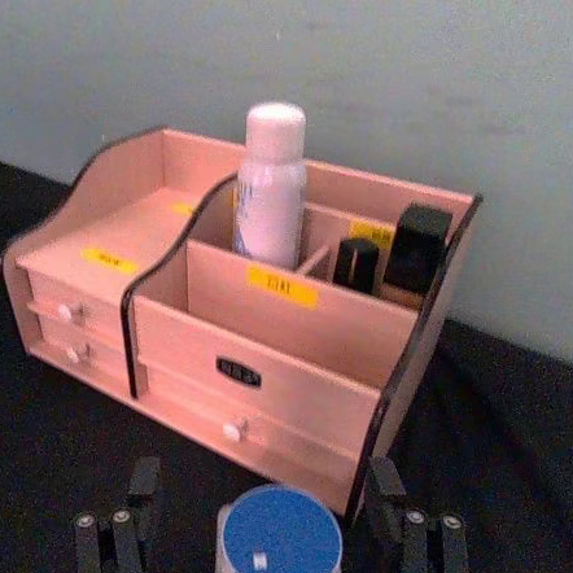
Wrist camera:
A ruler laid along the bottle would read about 0.098 m.
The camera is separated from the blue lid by 0.226 m.
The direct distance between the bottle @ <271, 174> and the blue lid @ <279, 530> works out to 0.198 m.
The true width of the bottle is 0.040 m.
